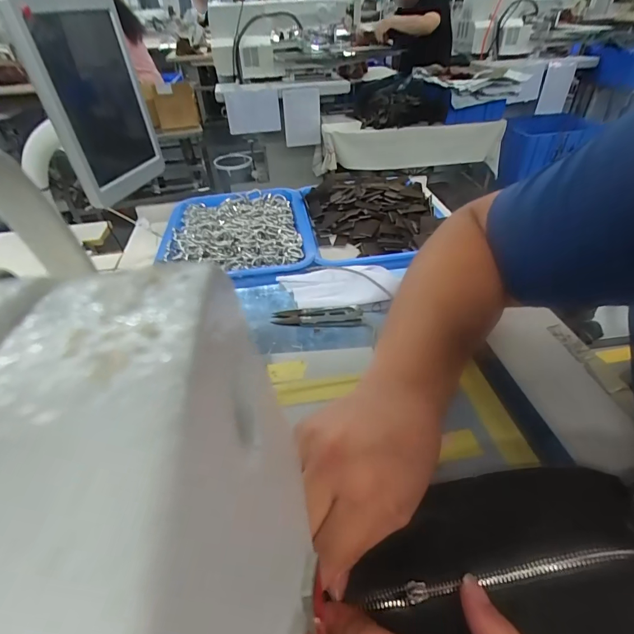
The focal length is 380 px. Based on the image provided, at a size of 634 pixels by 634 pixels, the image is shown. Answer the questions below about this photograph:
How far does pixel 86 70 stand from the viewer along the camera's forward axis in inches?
19.23

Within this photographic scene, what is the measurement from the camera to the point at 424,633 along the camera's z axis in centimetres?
21.4

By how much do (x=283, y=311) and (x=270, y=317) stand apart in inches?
0.68

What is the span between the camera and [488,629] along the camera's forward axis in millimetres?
197

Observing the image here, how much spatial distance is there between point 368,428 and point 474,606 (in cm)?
11.0

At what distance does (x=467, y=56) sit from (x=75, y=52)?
8.457 feet

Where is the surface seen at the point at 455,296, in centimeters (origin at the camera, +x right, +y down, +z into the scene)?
(12.2, -1.8, 33.3)

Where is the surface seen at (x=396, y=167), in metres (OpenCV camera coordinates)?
(0.455, -0.860, 2.165)

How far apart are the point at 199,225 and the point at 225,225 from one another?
0.048 m

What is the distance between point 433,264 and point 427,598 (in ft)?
0.886

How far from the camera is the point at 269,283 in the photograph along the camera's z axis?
49.0 centimetres

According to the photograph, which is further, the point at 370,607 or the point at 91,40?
the point at 91,40

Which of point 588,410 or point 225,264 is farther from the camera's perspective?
point 225,264

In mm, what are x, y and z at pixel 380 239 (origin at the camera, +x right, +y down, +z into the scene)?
(95, -117, 571)

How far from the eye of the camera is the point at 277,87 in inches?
85.65

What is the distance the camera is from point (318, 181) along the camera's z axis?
242.6 centimetres

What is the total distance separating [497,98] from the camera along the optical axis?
73.69 inches

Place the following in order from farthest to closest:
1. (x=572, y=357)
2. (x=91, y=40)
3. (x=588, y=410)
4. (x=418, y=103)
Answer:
1. (x=418, y=103)
2. (x=91, y=40)
3. (x=572, y=357)
4. (x=588, y=410)

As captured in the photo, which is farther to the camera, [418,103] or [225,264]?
[418,103]

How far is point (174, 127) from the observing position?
6.679 feet

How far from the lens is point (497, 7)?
2.171 m

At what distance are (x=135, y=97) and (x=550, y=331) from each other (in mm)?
606

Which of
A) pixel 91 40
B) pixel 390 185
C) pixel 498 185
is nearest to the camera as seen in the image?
pixel 91 40
